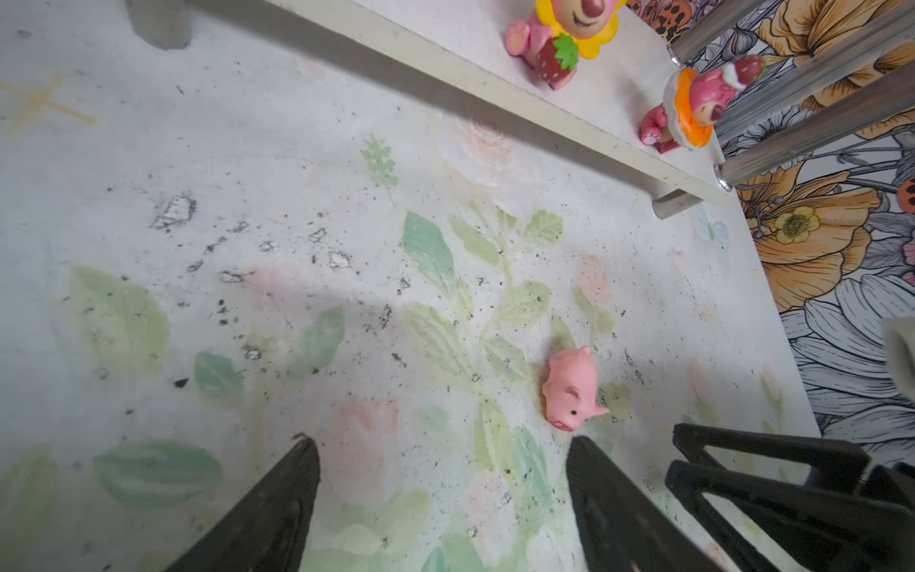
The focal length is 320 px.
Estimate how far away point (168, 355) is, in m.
0.12
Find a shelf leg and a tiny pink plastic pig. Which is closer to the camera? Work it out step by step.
Shelf leg: pixel (160, 22), depth ≈ 14.6 cm
Tiny pink plastic pig: pixel (570, 388), depth ≈ 19.5 cm
Comparison: 14.6 < 19.5
Closer to the camera: shelf leg
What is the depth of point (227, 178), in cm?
15.3
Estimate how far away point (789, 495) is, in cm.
13.7
